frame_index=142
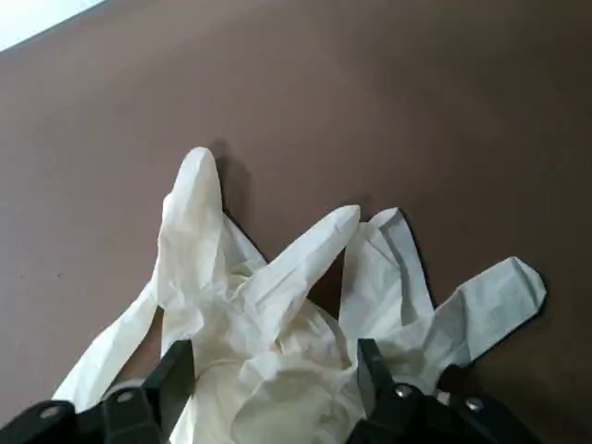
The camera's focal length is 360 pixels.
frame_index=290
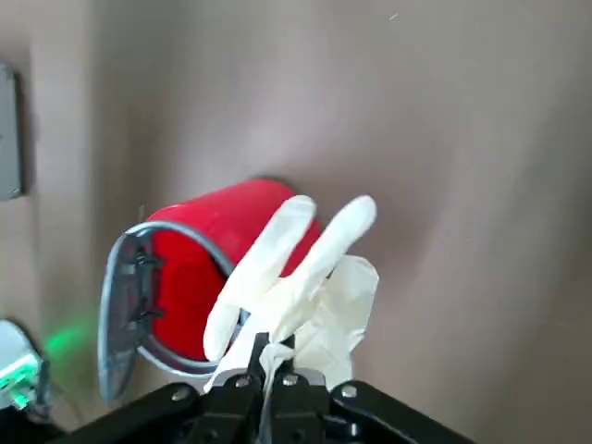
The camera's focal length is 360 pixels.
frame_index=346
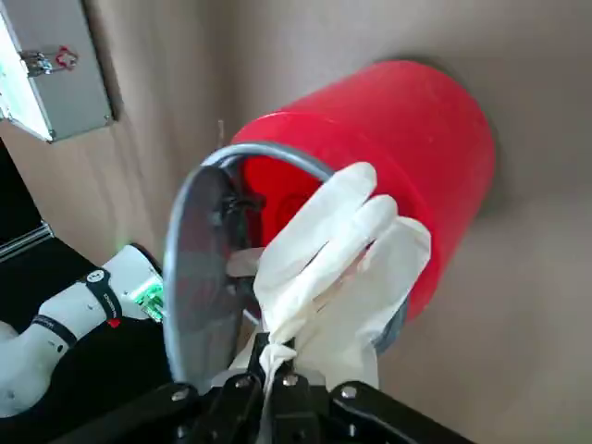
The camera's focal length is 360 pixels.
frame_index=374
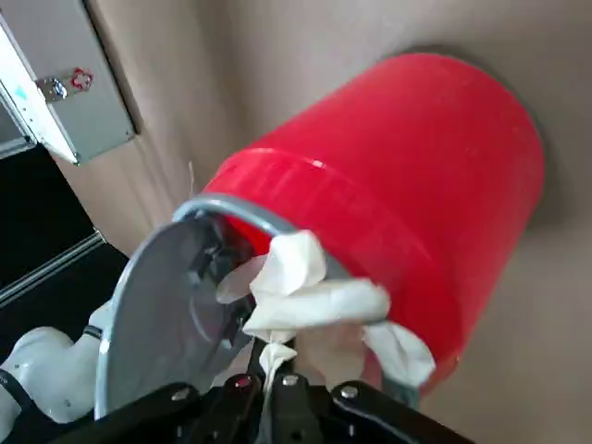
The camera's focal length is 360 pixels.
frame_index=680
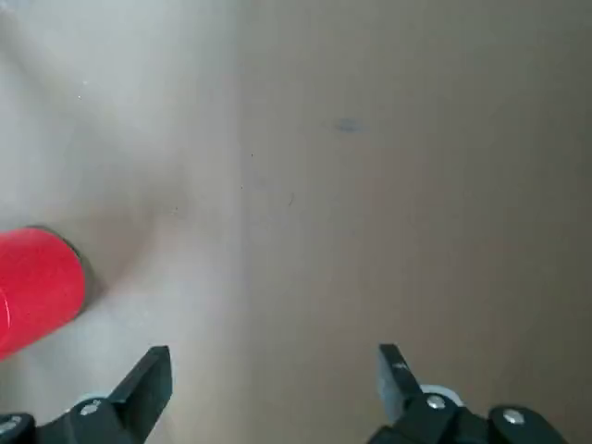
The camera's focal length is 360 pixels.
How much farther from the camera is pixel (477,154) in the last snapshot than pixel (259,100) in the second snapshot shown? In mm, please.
109 millimetres
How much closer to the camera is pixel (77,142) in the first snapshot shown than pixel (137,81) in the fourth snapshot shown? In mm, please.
355 millimetres
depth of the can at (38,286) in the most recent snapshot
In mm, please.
506 millimetres
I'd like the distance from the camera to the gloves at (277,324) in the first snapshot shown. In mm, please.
144 millimetres
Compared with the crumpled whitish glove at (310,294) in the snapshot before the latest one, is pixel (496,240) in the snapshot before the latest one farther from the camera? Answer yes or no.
yes
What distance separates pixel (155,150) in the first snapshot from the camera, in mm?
193 millimetres
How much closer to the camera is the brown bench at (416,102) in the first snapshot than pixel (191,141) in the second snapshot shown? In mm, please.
328 millimetres
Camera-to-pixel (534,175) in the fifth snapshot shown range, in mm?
584 millimetres
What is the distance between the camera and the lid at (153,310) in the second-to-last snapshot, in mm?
164 millimetres
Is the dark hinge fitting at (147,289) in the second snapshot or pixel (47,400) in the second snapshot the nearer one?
the dark hinge fitting at (147,289) in the second snapshot
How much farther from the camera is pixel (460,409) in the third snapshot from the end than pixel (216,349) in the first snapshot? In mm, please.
363 millimetres
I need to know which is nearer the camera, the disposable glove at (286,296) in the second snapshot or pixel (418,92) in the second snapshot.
the disposable glove at (286,296) in the second snapshot
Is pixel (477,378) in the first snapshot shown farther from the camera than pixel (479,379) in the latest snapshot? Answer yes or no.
no
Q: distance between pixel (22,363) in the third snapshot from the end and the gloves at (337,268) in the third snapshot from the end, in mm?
769 millimetres
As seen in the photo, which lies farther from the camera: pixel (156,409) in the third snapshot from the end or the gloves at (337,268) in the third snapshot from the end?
the gloves at (337,268) in the third snapshot from the end
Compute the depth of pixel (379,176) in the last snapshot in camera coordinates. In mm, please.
589 millimetres
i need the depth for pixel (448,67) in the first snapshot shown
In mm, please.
207 millimetres
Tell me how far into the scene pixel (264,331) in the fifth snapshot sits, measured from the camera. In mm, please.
620 millimetres
